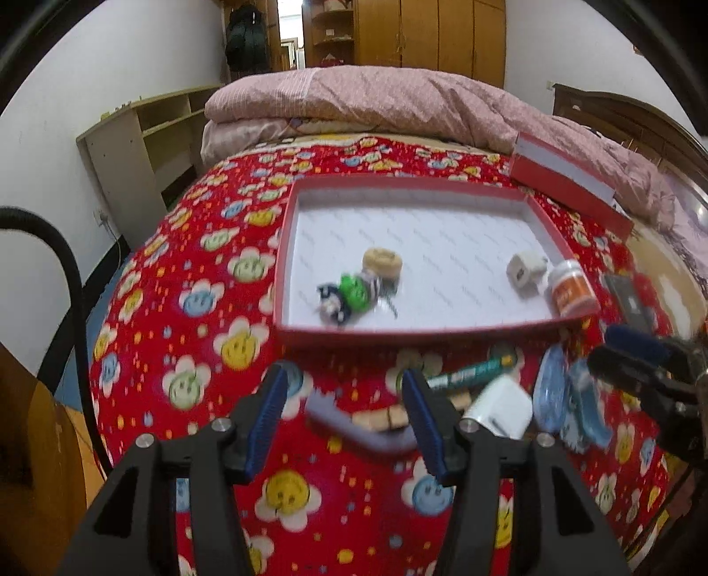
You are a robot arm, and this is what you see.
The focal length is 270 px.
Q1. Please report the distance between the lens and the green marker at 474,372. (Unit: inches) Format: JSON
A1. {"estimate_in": 5.9}

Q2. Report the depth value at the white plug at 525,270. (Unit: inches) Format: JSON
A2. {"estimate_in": 7.8}

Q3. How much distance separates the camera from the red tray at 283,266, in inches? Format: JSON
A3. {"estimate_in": 7.8}

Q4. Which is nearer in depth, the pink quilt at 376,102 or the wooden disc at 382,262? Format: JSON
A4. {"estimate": "wooden disc"}

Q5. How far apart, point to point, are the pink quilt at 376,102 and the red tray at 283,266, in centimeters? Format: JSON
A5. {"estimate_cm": 64.4}

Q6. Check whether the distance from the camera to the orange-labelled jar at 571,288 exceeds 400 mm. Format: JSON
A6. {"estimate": false}

